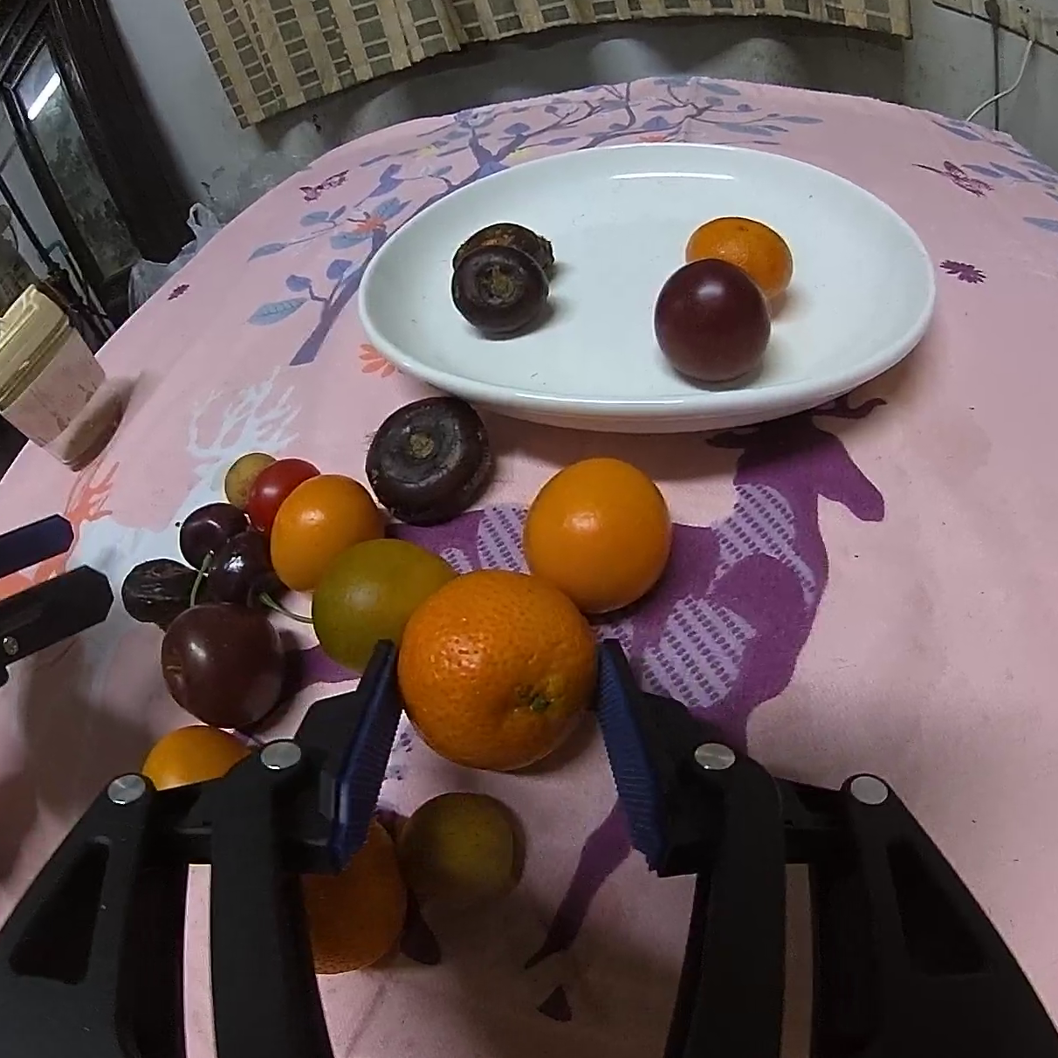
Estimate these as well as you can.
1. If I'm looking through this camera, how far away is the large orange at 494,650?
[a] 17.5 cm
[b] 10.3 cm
b
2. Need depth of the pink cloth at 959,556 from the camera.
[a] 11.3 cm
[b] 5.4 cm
a
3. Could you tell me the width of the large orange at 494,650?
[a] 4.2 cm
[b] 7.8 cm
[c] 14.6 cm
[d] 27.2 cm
a
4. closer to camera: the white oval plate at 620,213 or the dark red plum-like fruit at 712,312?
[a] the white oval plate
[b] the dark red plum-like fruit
b
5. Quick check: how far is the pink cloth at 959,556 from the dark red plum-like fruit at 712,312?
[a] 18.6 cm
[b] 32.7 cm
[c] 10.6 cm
c
